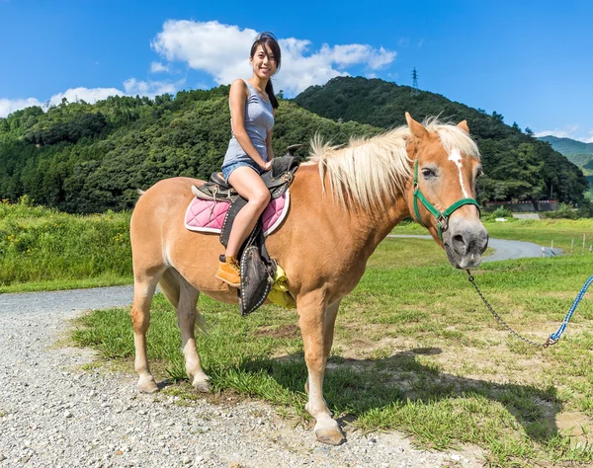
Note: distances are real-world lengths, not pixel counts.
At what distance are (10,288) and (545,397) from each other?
11796 mm

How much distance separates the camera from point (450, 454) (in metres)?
2.91

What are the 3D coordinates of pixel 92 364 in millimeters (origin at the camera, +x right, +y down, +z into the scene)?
(-2383, 1529, 4816)

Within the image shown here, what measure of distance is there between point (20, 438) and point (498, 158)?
8646 centimetres

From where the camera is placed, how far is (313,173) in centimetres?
360

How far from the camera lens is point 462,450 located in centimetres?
297

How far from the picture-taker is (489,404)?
3.65 m

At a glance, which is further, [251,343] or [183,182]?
[251,343]

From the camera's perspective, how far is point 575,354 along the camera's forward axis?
5.05 m

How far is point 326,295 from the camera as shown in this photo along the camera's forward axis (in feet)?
10.9

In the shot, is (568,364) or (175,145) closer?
(568,364)

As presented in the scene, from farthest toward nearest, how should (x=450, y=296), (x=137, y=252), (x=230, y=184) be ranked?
(x=450, y=296) → (x=137, y=252) → (x=230, y=184)

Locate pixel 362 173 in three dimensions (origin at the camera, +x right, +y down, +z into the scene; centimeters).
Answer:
(52, -48, 325)

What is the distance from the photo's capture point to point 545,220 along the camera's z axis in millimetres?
50562

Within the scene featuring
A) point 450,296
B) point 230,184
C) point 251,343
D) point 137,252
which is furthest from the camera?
point 450,296

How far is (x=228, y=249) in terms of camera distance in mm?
3391

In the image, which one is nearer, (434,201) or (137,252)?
(434,201)

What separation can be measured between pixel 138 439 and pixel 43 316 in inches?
218

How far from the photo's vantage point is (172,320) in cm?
664

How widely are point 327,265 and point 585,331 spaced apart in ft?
16.4

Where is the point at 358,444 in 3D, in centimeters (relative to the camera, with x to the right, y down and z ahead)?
(47, 159, 311)

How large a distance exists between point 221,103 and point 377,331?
7380 centimetres

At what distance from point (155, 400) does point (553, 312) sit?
671cm
